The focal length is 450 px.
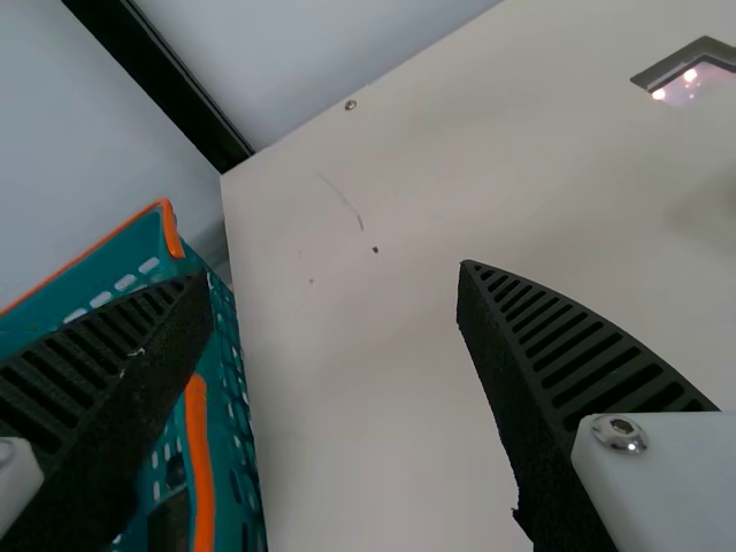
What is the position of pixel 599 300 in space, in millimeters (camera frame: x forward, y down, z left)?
(266, 19, -138)

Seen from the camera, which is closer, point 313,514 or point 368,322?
point 313,514

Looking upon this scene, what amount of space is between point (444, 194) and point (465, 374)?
150 mm

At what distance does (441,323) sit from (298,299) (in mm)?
121

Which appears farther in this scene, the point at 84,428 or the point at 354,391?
the point at 354,391

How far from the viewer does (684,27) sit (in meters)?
0.347

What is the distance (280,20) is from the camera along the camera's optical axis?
1.487 ft

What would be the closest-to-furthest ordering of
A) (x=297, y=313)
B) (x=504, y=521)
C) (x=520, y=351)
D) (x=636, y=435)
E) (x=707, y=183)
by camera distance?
(x=636, y=435)
(x=520, y=351)
(x=504, y=521)
(x=707, y=183)
(x=297, y=313)

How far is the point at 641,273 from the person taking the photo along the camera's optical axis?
0.264 m

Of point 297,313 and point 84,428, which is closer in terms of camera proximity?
point 84,428

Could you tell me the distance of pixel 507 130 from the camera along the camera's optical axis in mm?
366

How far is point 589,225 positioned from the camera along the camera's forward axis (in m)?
0.293

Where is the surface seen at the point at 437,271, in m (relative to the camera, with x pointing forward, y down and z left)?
(0.321, 0.002, -0.049)

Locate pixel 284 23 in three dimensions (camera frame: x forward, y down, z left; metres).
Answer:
(0.456, -0.251, 0.086)

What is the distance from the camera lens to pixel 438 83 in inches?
17.04

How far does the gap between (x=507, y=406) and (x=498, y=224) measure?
0.797 feet

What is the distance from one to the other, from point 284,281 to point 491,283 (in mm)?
279

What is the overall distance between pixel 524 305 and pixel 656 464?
0.157 ft

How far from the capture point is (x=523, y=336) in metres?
0.096

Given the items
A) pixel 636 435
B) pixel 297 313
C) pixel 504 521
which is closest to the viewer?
pixel 636 435

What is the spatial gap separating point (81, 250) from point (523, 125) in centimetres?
53.3

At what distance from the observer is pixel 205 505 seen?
210 millimetres

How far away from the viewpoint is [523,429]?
87 millimetres
